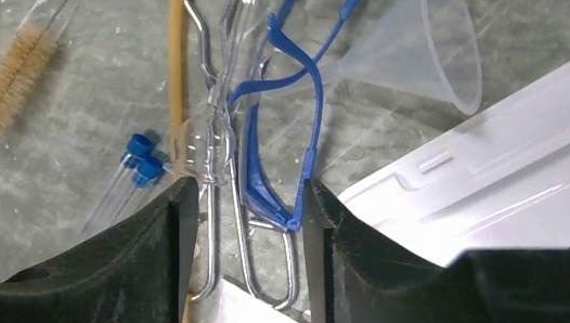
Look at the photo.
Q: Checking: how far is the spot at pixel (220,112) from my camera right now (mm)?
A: 257 mm.
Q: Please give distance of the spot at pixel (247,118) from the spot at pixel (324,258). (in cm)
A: 17.0 cm.
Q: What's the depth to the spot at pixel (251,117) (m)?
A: 0.252 m.
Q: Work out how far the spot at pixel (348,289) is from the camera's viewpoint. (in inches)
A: 2.6 in.
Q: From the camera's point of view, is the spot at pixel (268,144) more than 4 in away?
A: Yes.
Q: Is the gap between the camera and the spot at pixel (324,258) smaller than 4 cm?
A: No.
